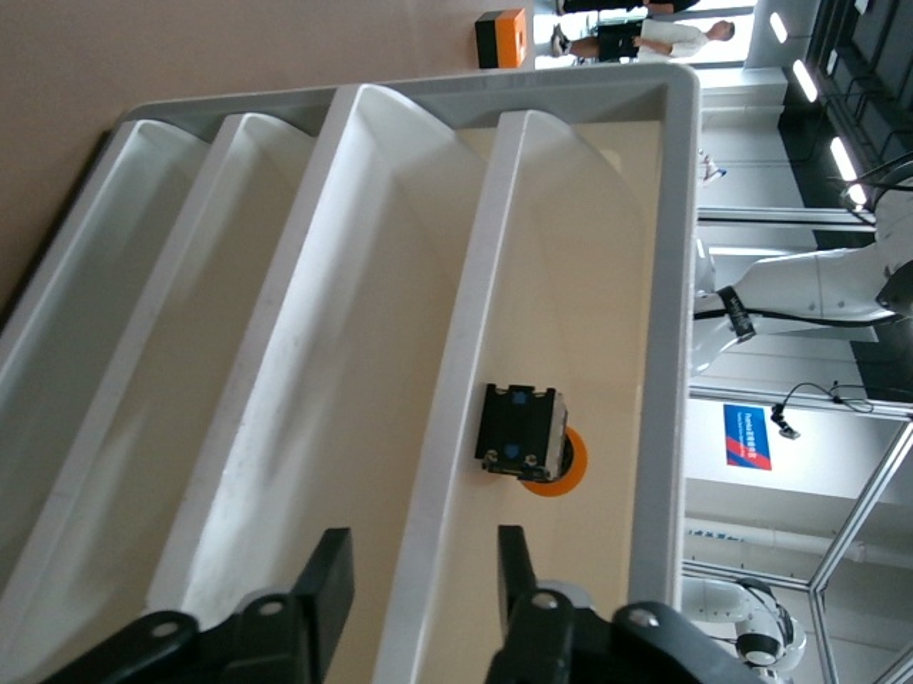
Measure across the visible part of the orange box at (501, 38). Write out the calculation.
Real size ≈ 8.0 cm
Opposite edges: (477, 40), (527, 37)
Size in pixels = sqrt((527 - 477)^2 + (40 - 37)^2) = 50 px
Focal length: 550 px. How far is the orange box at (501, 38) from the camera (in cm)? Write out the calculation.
Depth = focal length * real size / size in pixels = 550 * 8.0 / 50 = 88.0 cm
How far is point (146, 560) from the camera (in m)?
0.225
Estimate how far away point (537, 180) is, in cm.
25.8
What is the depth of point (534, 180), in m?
0.258
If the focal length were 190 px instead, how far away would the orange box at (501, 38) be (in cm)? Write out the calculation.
Depth = focal length * real size / size in pixels = 190 * 8.0 / 50 = 30.4 cm
